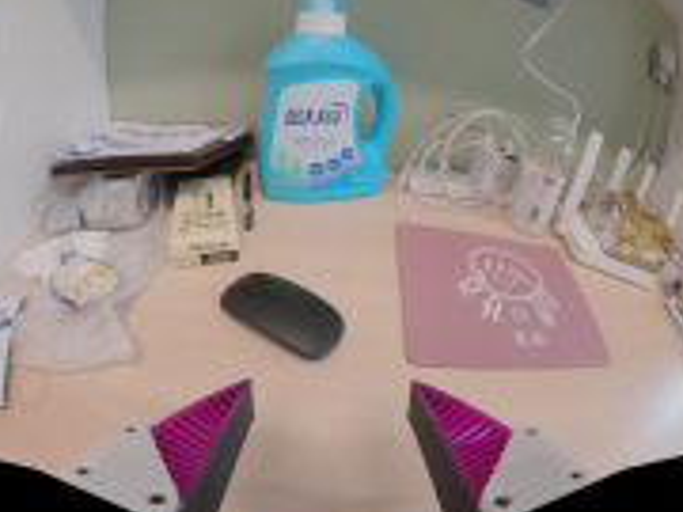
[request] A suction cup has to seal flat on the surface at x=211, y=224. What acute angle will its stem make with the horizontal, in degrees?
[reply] 88
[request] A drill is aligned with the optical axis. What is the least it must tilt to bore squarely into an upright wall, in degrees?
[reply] 39
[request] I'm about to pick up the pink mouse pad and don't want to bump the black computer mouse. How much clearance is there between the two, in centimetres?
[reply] 5.6
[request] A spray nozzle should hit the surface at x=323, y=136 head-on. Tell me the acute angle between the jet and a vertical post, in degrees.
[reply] 88
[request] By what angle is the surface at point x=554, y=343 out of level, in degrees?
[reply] 0
